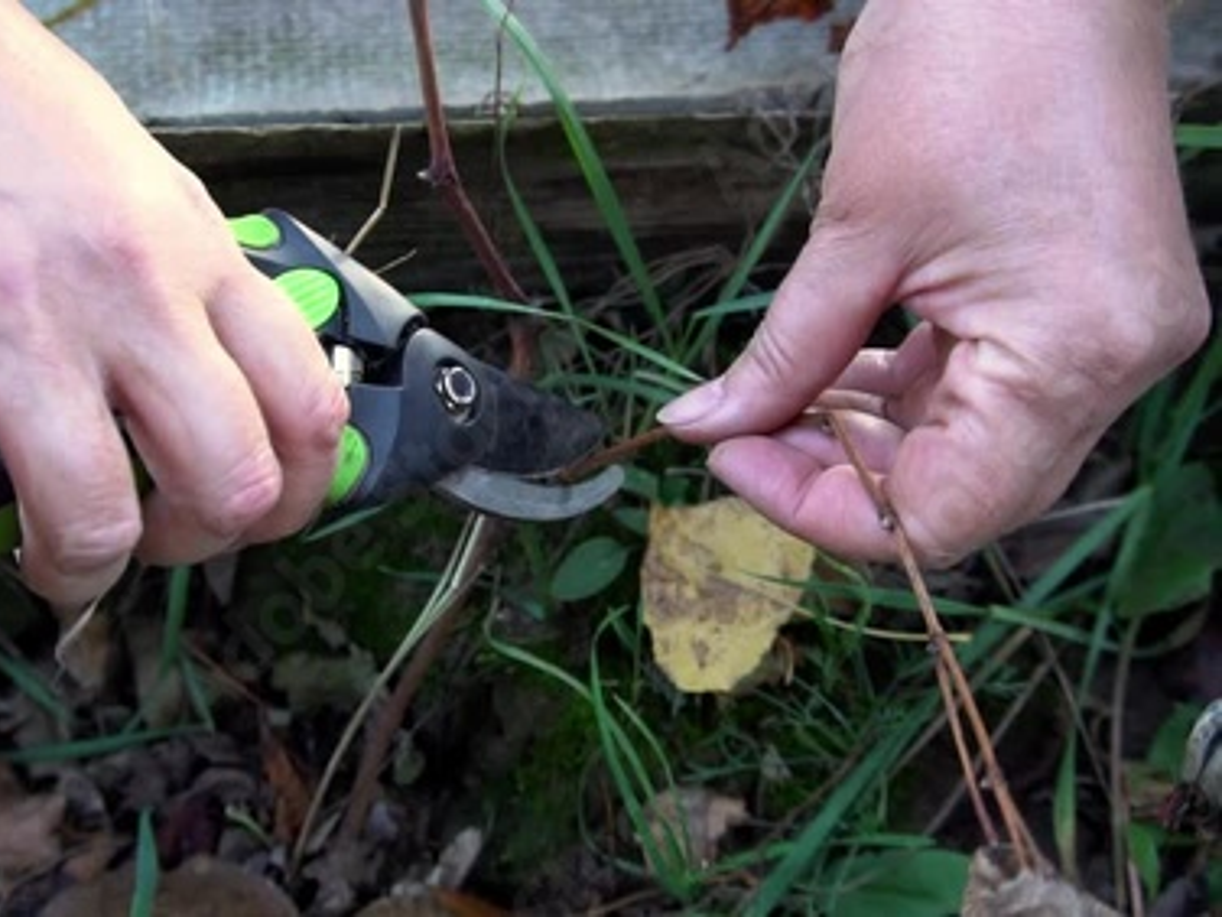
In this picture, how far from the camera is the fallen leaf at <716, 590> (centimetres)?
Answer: 74.2 cm.
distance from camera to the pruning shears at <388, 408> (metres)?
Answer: 0.623 m.
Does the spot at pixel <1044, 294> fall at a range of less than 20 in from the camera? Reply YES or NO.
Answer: NO.
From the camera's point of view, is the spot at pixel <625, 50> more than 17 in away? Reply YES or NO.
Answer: YES.
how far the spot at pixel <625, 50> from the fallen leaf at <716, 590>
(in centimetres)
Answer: 15.6 cm.
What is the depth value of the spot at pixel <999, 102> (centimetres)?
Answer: 60.6 cm.
